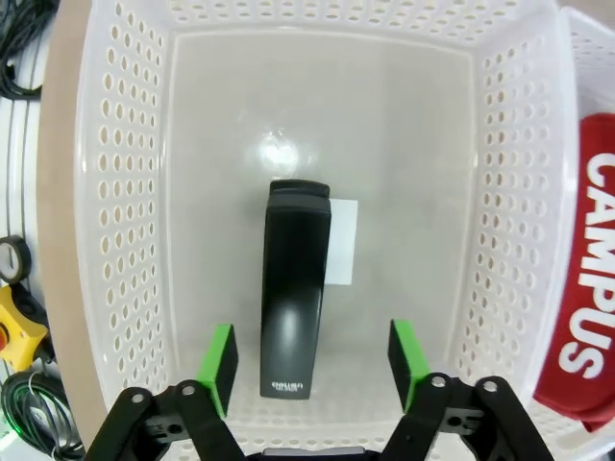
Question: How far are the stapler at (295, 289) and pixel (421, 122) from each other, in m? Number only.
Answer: 0.121

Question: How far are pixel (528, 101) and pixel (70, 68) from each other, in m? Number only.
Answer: 0.277

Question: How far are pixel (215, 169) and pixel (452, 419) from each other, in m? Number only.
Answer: 0.169

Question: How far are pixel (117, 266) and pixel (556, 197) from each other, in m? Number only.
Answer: 0.210

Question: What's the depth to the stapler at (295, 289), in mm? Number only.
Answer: 154

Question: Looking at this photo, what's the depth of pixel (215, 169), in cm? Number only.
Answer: 19.1

